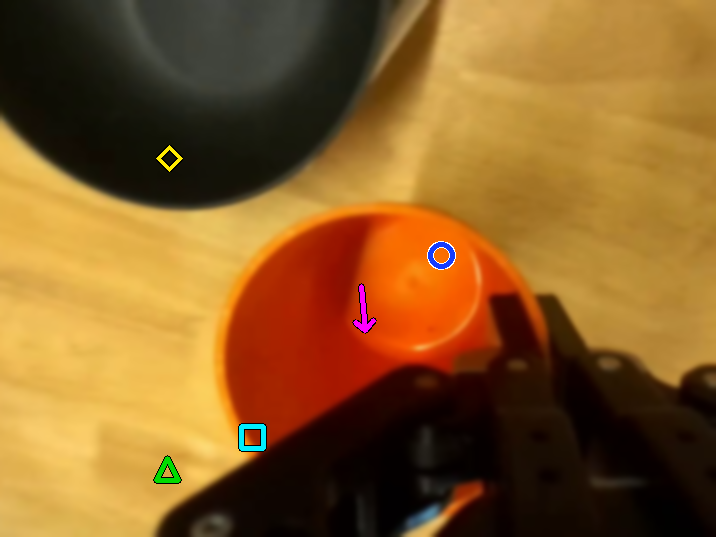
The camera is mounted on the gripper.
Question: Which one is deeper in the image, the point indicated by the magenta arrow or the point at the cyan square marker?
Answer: The point indicated by the magenta arrow

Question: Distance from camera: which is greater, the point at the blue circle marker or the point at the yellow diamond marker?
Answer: The point at the yellow diamond marker

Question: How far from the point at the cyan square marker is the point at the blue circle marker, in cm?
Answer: 8.5 centimeters

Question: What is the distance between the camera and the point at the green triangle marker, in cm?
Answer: 38.1 centimeters

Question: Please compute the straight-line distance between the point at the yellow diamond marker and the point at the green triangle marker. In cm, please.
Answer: 19.6 centimeters

